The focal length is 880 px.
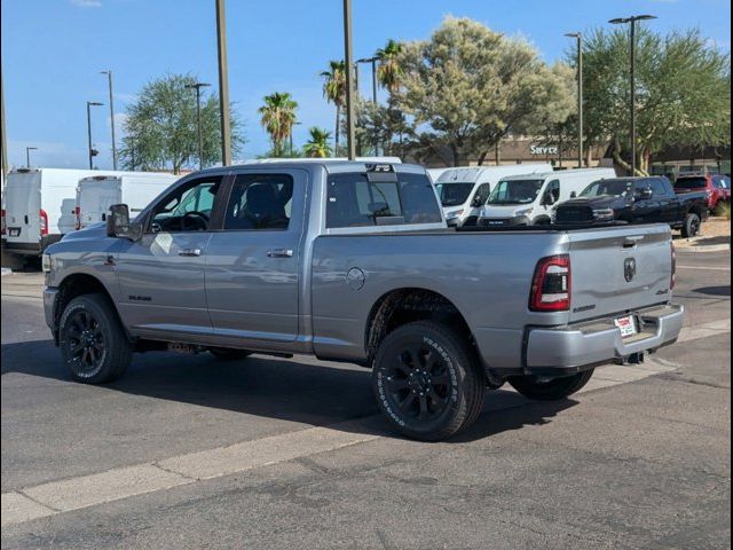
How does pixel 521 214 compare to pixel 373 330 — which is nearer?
pixel 373 330

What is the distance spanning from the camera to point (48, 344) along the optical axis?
1067 cm

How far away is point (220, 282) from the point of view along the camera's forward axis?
7.13 metres

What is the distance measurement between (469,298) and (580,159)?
113ft

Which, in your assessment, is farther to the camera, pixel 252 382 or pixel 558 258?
pixel 252 382

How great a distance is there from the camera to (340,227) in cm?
698

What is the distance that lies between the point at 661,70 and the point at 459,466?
4444 cm

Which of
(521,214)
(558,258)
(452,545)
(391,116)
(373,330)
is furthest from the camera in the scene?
(391,116)

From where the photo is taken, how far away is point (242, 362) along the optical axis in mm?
9469

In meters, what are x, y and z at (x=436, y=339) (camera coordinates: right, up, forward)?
(0.49, -0.45, 6.09)

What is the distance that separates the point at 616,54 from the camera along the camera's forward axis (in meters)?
46.1

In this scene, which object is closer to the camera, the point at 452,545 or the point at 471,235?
the point at 452,545

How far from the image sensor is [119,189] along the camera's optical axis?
71.3 feet

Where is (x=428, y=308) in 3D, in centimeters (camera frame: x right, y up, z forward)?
(45, -25, 641)

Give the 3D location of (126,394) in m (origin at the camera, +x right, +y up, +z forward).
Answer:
(-2.13, -1.06, 7.83)

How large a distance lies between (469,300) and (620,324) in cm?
110

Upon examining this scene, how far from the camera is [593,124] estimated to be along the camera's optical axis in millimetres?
47562

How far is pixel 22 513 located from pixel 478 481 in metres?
2.57

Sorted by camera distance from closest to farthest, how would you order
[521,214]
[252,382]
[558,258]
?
[558,258]
[252,382]
[521,214]

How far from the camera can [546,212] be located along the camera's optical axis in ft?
87.6

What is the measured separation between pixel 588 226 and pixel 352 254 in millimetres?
1722

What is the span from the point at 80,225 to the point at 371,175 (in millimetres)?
16688

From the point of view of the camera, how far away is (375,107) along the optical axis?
52.0 m
